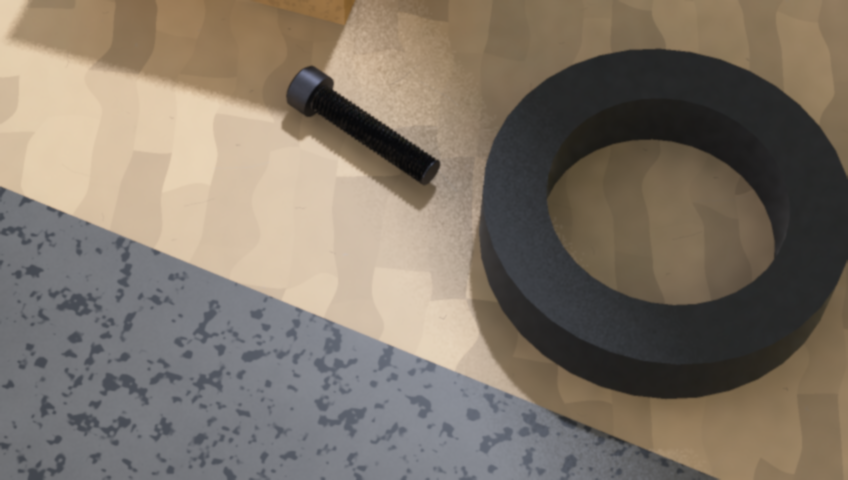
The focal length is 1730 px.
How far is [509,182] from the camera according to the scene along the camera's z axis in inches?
21.28

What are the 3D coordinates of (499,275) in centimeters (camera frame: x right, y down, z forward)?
(2.3, 1.1, 53.3)

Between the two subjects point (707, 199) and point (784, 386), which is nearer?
point (784, 386)

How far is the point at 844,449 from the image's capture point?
523mm

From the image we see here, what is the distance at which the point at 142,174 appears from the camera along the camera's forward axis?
1.863ft

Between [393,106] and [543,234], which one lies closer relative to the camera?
[543,234]

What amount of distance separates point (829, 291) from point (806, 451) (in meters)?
0.049

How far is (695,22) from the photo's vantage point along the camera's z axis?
0.605 meters

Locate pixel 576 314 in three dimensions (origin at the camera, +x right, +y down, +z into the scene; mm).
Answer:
(46, 22, 517)

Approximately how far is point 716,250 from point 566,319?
0.069 metres

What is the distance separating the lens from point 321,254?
55.4 cm

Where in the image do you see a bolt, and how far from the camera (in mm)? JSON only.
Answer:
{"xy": [358, 124], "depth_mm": 566}

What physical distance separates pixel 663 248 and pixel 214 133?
0.504ft

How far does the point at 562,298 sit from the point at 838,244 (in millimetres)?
88

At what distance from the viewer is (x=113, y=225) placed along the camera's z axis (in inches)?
21.95

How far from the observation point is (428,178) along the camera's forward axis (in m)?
0.561

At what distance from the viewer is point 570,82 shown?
561mm
